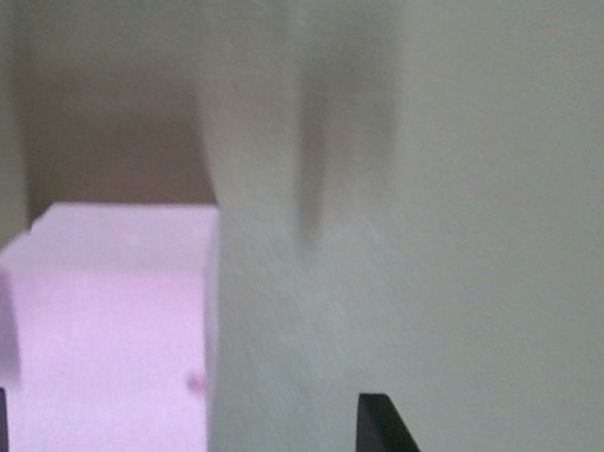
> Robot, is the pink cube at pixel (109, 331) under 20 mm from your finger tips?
No
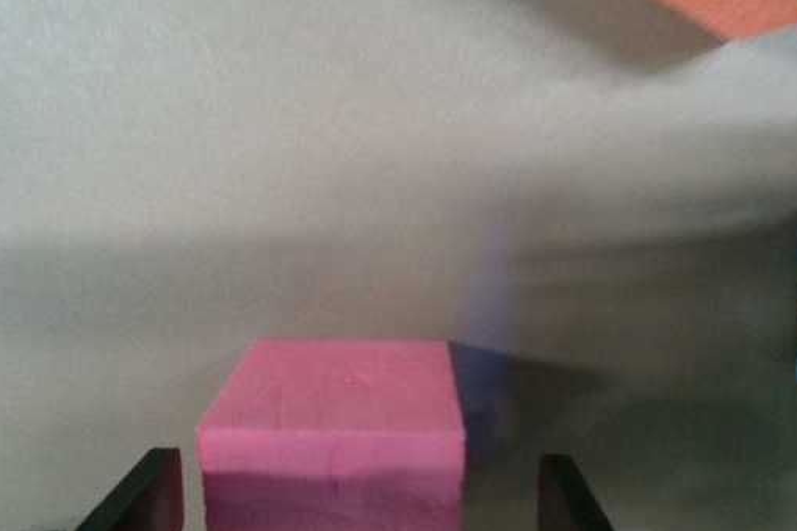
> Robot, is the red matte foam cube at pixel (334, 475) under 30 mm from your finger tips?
No
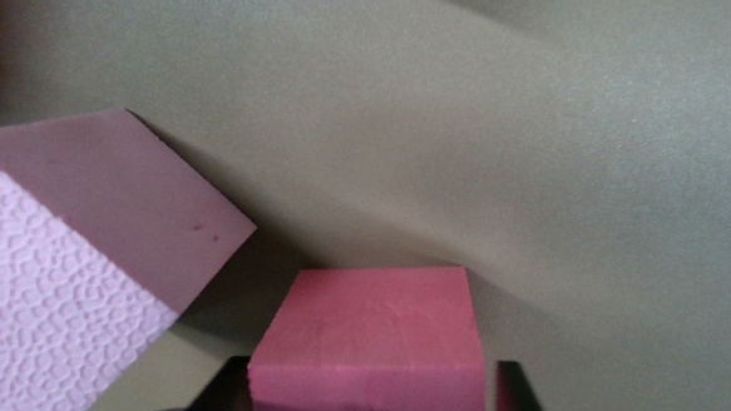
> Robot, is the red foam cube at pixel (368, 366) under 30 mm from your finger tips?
No
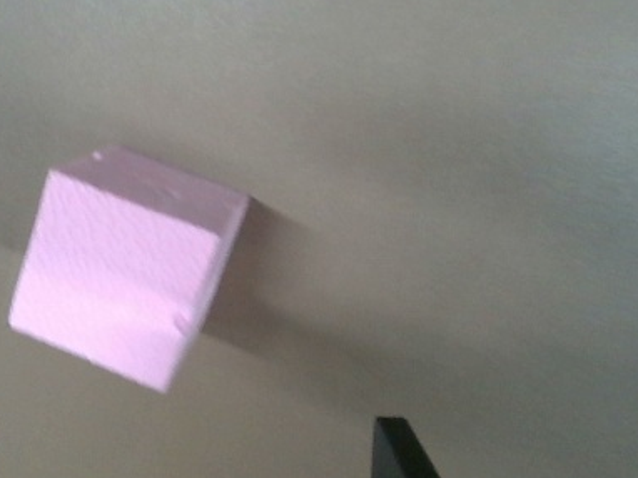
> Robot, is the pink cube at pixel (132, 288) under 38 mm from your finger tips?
No
